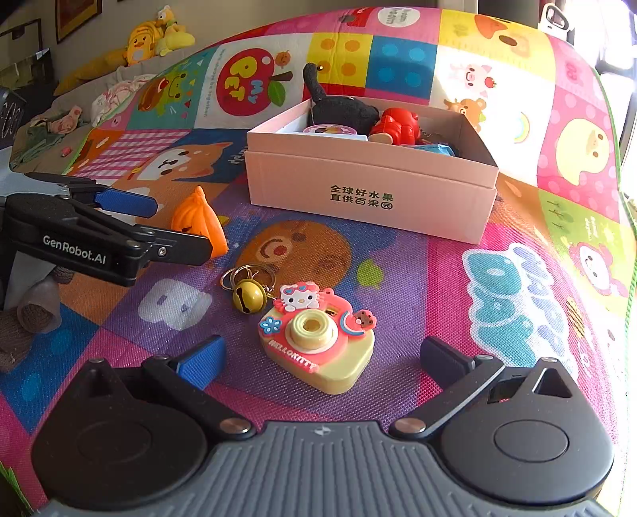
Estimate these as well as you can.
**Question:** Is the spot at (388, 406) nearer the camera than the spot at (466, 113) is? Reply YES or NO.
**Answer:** YES.

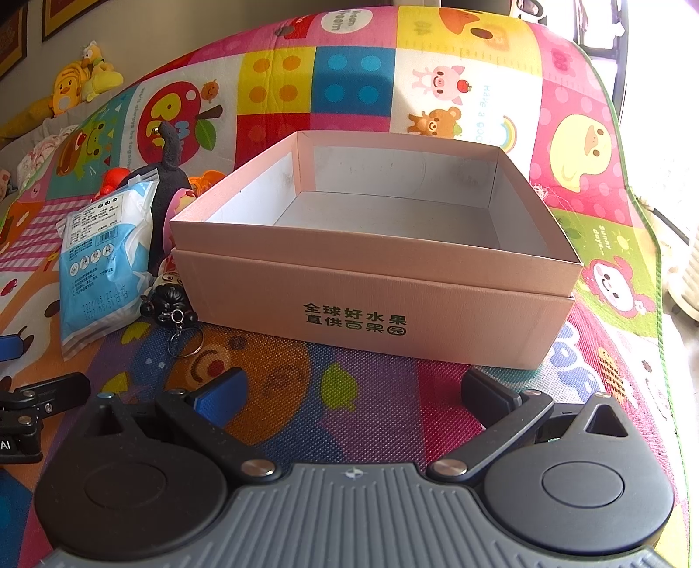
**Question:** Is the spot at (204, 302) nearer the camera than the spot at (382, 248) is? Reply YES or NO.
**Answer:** NO.

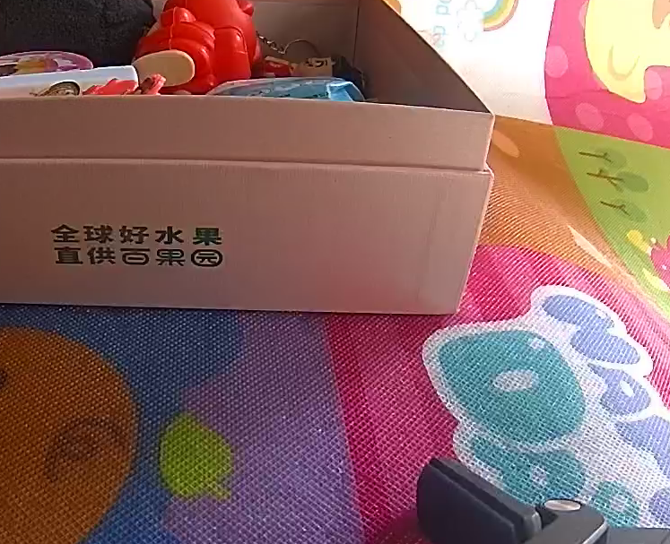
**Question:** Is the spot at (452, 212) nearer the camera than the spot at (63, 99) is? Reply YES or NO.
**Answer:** NO.

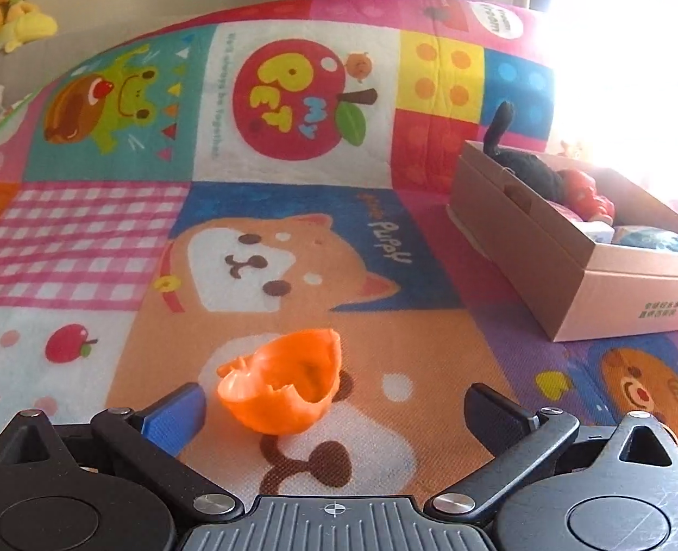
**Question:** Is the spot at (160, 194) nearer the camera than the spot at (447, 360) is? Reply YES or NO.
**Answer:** NO.

